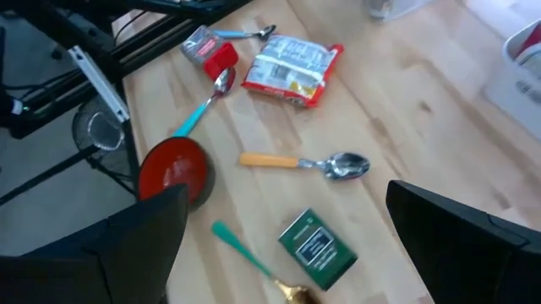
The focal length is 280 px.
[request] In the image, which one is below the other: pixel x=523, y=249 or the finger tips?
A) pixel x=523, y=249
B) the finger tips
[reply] A
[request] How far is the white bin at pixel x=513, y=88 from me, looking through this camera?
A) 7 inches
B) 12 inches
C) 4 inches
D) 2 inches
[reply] B
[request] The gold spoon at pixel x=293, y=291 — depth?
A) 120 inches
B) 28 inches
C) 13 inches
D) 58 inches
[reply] C
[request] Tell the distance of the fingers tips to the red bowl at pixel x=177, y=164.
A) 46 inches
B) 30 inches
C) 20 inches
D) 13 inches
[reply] D
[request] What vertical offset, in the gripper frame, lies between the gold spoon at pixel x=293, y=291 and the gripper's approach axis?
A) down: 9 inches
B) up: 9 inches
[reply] A
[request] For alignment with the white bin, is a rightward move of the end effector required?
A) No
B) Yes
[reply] B
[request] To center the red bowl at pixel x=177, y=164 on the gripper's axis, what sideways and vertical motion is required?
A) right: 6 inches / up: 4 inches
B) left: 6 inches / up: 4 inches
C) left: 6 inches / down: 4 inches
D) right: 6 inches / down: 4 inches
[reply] C
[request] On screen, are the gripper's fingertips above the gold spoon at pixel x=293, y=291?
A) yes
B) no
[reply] A
